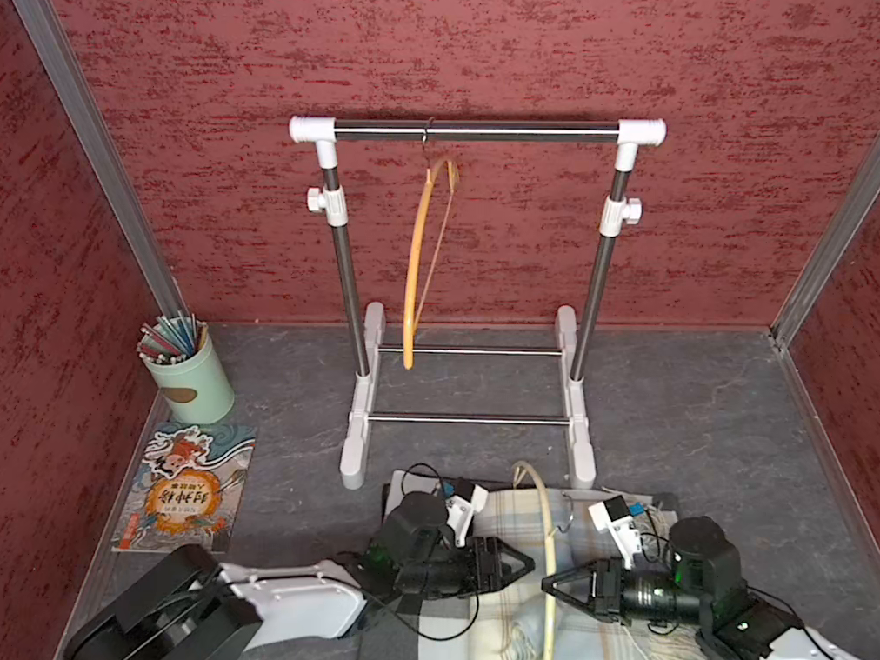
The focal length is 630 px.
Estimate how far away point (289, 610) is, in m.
0.541
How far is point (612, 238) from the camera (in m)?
0.849
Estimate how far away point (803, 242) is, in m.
1.120
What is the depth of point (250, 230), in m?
1.101
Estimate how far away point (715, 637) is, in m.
0.646
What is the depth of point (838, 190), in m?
1.038
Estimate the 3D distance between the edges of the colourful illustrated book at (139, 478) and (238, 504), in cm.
16.8
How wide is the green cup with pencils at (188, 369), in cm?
11.3
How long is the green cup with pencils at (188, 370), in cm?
19.3
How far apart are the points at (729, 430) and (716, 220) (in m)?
0.362
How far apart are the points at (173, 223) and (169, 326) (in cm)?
20.0
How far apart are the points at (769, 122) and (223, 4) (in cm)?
78.7
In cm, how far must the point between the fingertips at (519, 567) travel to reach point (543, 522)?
7.1
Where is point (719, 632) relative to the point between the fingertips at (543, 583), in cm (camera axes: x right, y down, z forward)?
16.2, 0.8, -13.4
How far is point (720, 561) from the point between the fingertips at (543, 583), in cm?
22.8
